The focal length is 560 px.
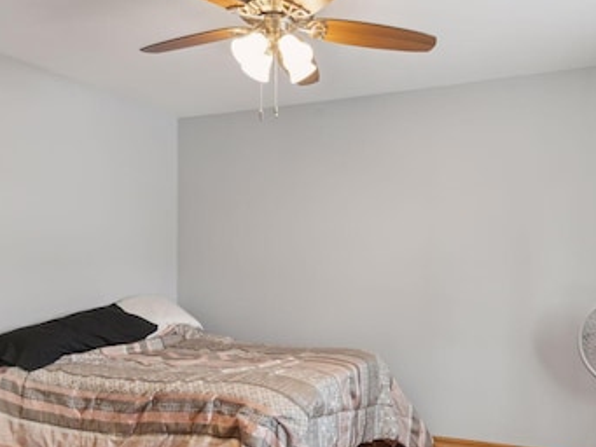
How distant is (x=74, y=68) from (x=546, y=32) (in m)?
2.66

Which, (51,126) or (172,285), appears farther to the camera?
(172,285)

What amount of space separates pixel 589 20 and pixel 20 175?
314 centimetres

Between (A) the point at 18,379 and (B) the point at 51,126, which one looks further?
(B) the point at 51,126

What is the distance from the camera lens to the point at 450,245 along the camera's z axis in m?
3.44

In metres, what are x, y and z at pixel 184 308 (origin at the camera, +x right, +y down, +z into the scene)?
(-0.86, 0.67, 4.44)

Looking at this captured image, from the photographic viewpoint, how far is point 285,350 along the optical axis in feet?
11.3

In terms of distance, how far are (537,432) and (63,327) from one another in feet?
9.19

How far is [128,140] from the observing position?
4.18 meters

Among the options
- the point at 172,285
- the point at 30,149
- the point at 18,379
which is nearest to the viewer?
the point at 18,379

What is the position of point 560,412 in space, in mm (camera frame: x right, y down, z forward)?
(1535, 1109, 3006)

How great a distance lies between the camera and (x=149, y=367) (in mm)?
2962

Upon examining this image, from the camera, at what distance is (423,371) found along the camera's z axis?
3.45 metres

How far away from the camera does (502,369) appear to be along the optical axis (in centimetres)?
320

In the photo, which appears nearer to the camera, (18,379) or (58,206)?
(18,379)

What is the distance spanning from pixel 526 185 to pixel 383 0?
57.2 inches

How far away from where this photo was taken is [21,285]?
11.2ft

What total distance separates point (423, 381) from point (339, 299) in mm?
796

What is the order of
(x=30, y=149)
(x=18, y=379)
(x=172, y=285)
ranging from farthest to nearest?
(x=172, y=285) > (x=30, y=149) > (x=18, y=379)

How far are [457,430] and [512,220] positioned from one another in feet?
4.46

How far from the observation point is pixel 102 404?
8.50ft

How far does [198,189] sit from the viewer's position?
176 inches

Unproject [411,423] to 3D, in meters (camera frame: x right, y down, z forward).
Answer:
(0.69, 1.22, 3.24)
